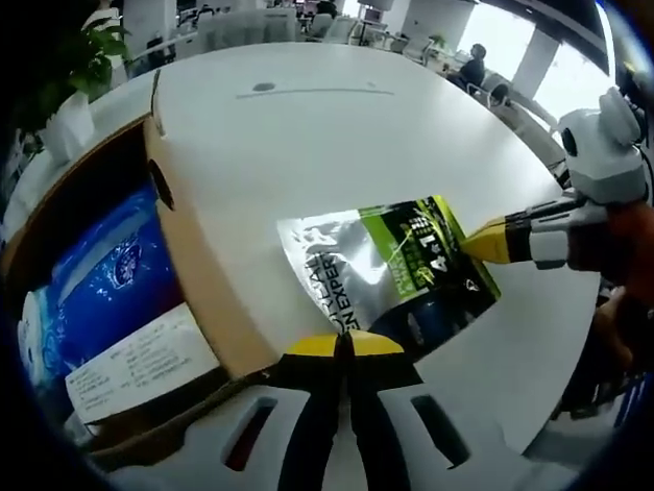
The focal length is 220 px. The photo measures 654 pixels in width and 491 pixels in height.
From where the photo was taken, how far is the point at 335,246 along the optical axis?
5.34 inches

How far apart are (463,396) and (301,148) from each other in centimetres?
26.5

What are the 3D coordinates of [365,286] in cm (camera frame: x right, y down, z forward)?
(2.3, 2.4, 13.0)

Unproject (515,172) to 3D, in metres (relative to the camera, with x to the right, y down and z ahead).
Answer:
(0.344, -0.130, 0.277)

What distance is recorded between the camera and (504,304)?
0.147 meters

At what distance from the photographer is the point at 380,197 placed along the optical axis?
19.0 cm

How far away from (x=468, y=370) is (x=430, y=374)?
3.6 centimetres

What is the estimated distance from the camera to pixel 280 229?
13.8 cm

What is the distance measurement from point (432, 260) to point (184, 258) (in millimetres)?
187

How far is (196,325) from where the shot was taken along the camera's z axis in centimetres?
6.4

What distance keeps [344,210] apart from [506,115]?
4.667m

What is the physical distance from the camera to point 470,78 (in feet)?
6.450

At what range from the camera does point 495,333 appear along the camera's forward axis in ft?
0.439

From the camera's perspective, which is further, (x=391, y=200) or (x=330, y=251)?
(x=391, y=200)

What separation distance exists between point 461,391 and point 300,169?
23.0 cm

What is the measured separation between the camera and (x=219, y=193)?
172 millimetres

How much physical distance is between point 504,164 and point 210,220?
445mm

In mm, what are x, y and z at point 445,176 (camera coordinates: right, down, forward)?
(138, -80, 223)

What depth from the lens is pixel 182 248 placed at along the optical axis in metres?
0.142

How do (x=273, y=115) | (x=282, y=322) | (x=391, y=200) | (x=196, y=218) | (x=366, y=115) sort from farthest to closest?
(x=366, y=115), (x=273, y=115), (x=391, y=200), (x=196, y=218), (x=282, y=322)

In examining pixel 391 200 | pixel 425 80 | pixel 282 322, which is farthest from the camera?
pixel 425 80

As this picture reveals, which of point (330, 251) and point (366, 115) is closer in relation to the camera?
point (330, 251)

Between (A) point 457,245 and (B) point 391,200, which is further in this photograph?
(B) point 391,200
